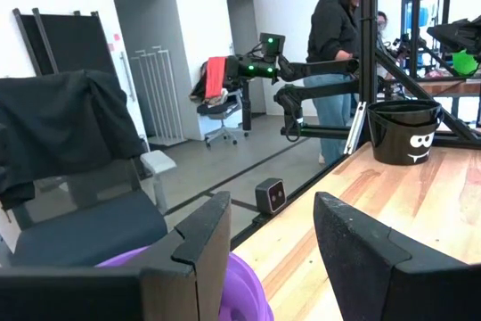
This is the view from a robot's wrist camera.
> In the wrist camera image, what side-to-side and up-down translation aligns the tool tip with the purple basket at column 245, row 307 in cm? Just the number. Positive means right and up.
(-1.5, -11.3)
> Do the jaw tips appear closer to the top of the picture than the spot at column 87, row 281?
yes
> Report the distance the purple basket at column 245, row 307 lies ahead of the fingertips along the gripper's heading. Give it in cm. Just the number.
5.9
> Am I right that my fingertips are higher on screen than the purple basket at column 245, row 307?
yes
